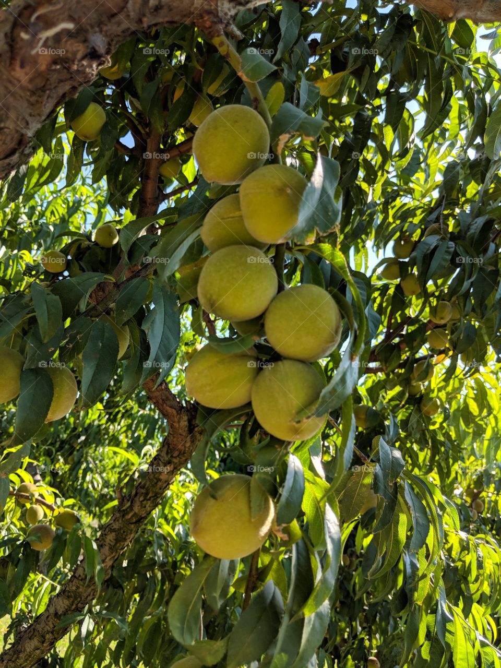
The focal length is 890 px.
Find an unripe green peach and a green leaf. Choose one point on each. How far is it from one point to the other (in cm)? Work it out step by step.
Unripe green peach: pixel (230, 518), depth ≈ 63.0 cm
Green leaf: pixel (329, 563), depth ≈ 61.1 cm
Gap in the image plane ≈ 7.4 cm
Depth gap = 63.0 − 61.1 = 1.9 cm
Straight-line distance = √(gap in the image plane² + depth gap²) = √(7.4² + 1.9²) = 7.6 cm
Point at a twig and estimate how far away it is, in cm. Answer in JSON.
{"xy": [251, 579], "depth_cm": 68.4}
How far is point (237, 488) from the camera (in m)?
0.647
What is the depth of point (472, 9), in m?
0.838
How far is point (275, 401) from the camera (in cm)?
61.0
